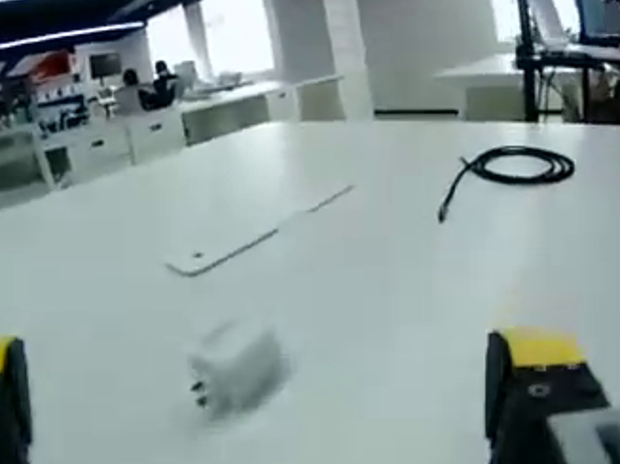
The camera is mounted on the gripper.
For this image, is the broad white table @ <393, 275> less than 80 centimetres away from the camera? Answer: Yes
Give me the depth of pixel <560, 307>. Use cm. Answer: 25.3 centimetres
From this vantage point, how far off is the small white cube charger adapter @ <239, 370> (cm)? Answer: 22.3 centimetres
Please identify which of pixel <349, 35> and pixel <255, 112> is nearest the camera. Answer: Pixel <255, 112>
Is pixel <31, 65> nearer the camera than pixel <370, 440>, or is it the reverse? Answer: Pixel <370, 440>
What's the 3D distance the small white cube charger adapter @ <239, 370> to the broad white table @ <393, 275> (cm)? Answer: 17.0 centimetres
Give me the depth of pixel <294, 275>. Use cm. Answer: 36.8 centimetres
